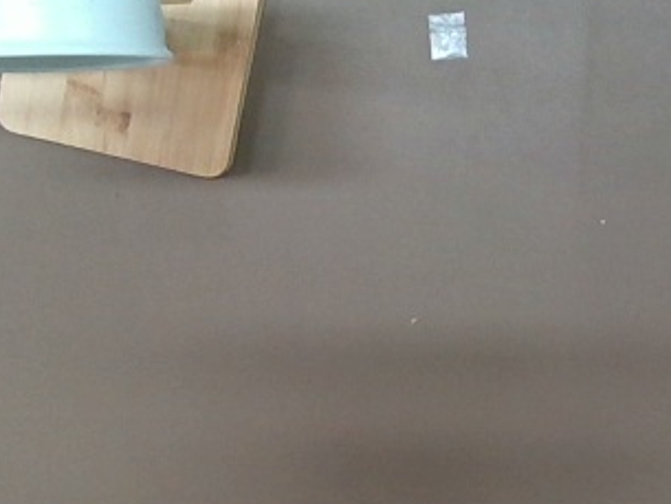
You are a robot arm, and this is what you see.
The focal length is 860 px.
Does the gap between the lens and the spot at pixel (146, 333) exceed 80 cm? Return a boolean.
False
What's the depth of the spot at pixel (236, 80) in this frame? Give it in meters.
0.585 m
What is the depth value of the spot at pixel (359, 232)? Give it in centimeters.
59.3 cm
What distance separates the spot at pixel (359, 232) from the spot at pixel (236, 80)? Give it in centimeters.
12.9 cm
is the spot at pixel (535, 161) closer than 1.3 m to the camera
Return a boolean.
True
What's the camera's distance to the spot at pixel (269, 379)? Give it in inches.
24.2 in
